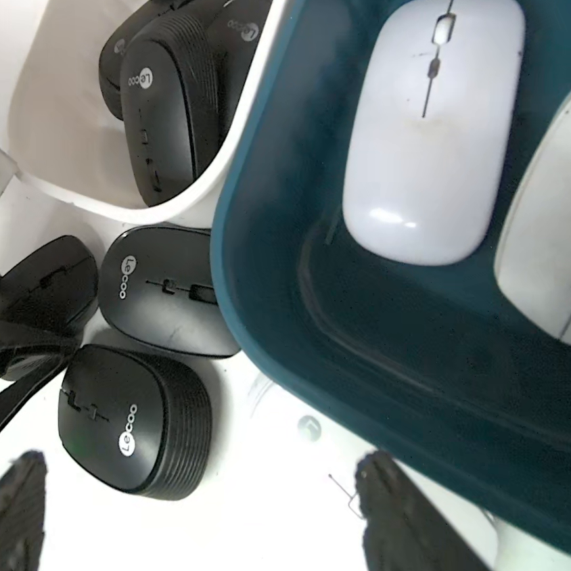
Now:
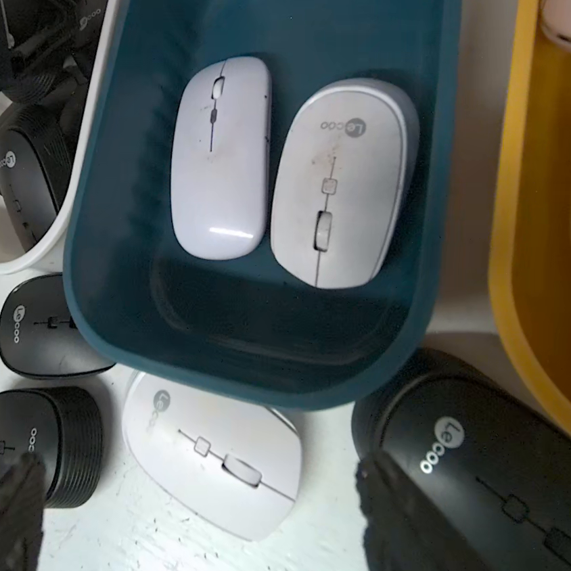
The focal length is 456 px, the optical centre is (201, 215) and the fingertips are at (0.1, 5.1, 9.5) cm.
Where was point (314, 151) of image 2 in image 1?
out of view
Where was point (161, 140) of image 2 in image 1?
[340, 87]
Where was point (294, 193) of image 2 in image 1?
[559, 205]
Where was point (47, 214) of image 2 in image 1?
[180, 154]
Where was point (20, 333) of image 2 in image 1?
[128, 288]
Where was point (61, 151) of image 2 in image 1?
[209, 77]
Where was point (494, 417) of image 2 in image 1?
out of view
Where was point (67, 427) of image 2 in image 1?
[173, 411]
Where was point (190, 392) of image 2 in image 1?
[338, 430]
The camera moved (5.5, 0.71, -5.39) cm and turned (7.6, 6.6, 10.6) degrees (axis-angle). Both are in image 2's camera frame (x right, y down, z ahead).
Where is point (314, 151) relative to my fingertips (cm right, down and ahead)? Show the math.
In image 1: out of view, so can't triangulate
Depth by eye ~ 21.3 cm
Right of the camera ~ 5.3 cm
Down from the camera ~ -2.8 cm
Offset = (right, down, depth) - fingertips = (5.3, -2.8, 21.3) - (0.1, 5.1, 9.5) = (5.2, -7.9, 11.8) cm
Is that point where the fingertips would close? no
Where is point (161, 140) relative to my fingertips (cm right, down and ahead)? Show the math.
In image 1: (340, 87)
Lens distortion: small
Without the rotation = (340, 87) rotated by (-7.6, -6.6, -10.6) degrees = (262, 135)
Disparity in x = 262 - 161 = 101 px
Pixels from centre = 262 - 201 = 61 px
Depth = (focal length * move right - pixels from centre * move ahead) / disparity = (456 * 5.5 - 61 * (-5.39)) / 101 = (2508 - (-328.79)) / 101 = 2836.79 / 101 = 28.1 cm
Right of the camera ~ -2.5 cm
Down from the camera ~ -4.3 cm
Offset = (right, down, depth) - fingertips = (-2.5, -4.3, 28.1) - (0.1, 5.1, 9.5) = (-2.6, -9.4, 18.6) cm
Is that point where the fingertips would close? no
